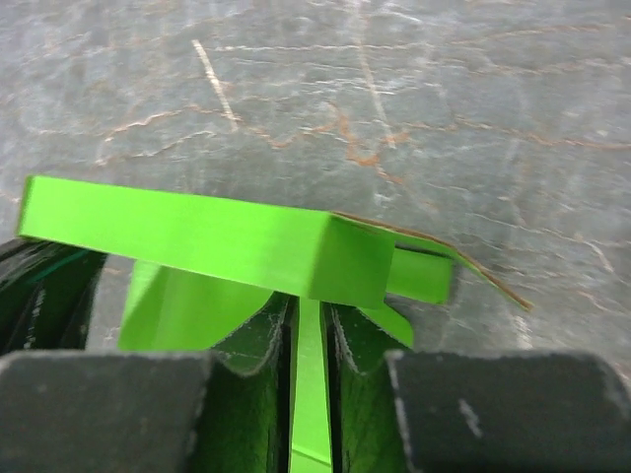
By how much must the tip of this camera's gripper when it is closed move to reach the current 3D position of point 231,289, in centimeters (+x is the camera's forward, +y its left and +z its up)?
(5.0, 4.1, -0.9)

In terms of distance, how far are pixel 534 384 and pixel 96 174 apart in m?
0.28

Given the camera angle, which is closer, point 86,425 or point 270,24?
point 86,425

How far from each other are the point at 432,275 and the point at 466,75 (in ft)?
0.29

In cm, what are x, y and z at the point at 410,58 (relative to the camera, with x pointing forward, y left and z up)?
(17.6, -4.4, 8.2)

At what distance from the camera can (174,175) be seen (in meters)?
0.23

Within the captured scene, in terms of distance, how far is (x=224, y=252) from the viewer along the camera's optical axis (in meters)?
0.11

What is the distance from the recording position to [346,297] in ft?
0.36

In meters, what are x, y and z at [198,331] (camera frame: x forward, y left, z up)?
(0.206, 0.062, -0.051)

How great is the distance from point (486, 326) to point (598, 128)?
0.09 m

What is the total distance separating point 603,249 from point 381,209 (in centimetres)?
8.6

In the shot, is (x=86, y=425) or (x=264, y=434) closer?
(x=86, y=425)

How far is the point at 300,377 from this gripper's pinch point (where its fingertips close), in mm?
57

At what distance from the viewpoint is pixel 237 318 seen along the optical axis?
197 millimetres

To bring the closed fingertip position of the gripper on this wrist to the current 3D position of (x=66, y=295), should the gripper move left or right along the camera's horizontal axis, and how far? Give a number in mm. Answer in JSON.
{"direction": "left", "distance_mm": 97}

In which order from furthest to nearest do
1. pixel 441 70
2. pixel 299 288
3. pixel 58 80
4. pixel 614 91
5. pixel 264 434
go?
pixel 58 80, pixel 441 70, pixel 614 91, pixel 299 288, pixel 264 434

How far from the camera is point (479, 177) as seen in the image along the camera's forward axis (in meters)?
0.16

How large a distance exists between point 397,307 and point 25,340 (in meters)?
0.15

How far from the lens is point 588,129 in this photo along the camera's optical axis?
14.6cm

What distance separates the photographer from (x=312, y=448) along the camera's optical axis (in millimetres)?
176

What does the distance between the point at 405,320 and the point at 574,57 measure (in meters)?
0.12

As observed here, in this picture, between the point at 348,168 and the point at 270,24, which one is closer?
the point at 348,168

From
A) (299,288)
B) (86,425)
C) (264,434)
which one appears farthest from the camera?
(299,288)

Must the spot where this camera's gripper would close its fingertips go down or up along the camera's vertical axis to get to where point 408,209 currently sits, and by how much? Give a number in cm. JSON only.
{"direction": "up", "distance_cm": 3.0}

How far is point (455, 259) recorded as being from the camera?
158 mm

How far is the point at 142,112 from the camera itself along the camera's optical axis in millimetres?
243

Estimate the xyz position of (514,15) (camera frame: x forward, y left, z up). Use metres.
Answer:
(0.160, -0.084, 0.093)
